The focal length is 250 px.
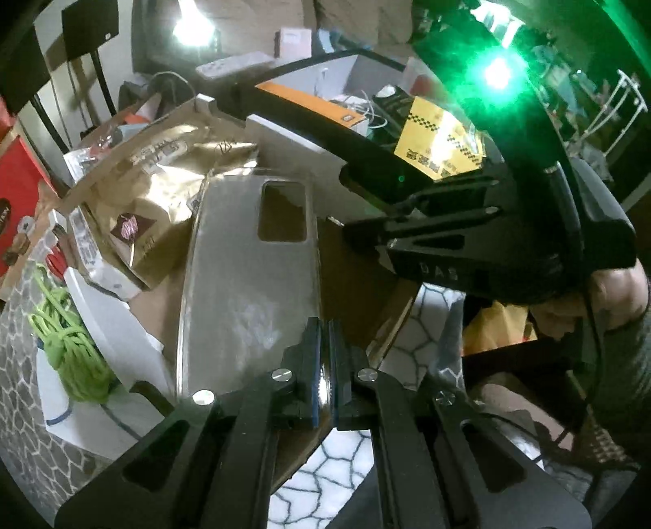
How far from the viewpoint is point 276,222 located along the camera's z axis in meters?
0.178

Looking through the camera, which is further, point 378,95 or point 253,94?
point 378,95

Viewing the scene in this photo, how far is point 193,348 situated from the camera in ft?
0.381

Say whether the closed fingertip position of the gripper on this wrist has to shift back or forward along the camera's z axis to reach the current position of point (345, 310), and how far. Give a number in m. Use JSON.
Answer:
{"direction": "forward", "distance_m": 0.045}

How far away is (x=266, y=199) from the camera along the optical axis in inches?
7.20

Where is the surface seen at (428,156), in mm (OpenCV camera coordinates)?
(124, -125, 258)

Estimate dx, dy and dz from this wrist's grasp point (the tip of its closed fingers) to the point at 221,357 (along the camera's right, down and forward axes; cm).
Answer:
(-5.3, 1.5, -1.2)

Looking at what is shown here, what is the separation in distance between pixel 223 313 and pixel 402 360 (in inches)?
4.98

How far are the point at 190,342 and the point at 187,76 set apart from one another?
55.5 cm

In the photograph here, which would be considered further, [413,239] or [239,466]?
[413,239]

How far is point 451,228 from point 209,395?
120 mm

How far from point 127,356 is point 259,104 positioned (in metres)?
0.264

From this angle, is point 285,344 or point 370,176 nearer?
point 285,344

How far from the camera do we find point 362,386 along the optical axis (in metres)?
0.076

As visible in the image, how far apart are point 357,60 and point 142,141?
39.5cm

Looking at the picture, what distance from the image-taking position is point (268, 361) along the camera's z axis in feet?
0.414

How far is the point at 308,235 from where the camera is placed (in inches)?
6.70

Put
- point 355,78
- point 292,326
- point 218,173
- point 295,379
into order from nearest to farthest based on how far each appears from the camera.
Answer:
point 295,379
point 292,326
point 218,173
point 355,78

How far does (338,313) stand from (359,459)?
0.107 meters

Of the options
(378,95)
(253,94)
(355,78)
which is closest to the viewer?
(253,94)

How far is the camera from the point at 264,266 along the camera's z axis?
0.150 metres

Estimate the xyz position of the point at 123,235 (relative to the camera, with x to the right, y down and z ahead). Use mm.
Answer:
(-129, -18, 125)

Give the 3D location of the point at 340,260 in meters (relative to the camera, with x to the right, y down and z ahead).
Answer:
(0.013, -0.002, 0.191)

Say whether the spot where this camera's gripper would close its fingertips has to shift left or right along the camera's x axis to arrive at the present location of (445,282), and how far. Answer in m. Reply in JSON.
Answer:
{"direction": "right", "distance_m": 0.049}

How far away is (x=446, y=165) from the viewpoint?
262mm

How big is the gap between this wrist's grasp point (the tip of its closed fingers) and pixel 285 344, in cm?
2.3

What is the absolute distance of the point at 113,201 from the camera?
4.89 inches
